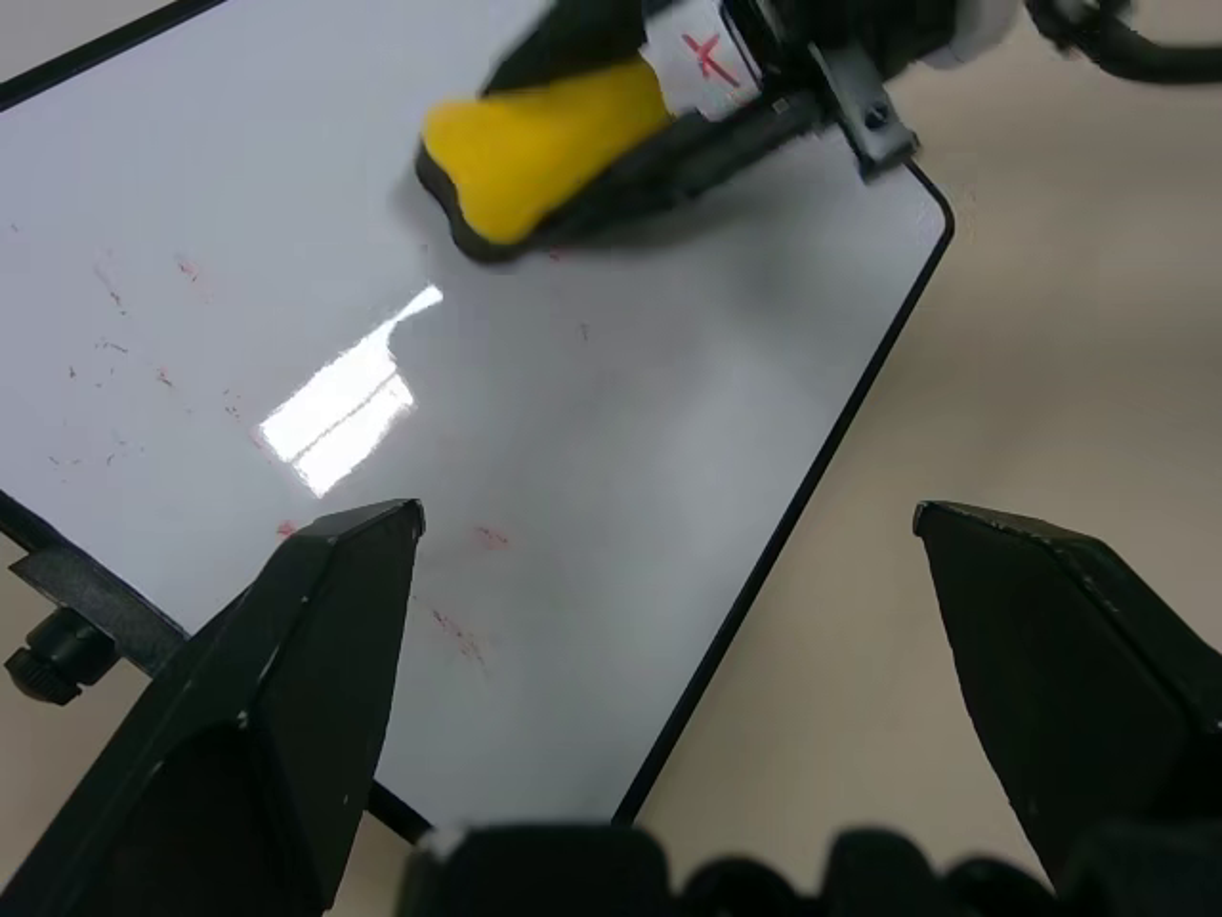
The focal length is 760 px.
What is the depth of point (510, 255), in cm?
19.2
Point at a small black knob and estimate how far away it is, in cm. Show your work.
Pixel: (60, 660)
Edges: (33, 629), (84, 685)
Size in pixels = √((84 - 33)² + (685 - 629)²) = 76 px
Physical size ≈ 1.2 cm
Distance from the camera = focal length × physical size / size in pixels = 760 × 1.2 / 76 = 12.0 cm
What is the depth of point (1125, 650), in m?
0.065
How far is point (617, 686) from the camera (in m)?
0.166
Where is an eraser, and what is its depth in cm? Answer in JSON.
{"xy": [547, 153], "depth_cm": 17.9}
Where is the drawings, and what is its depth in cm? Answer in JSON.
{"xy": [468, 633], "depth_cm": 15.6}
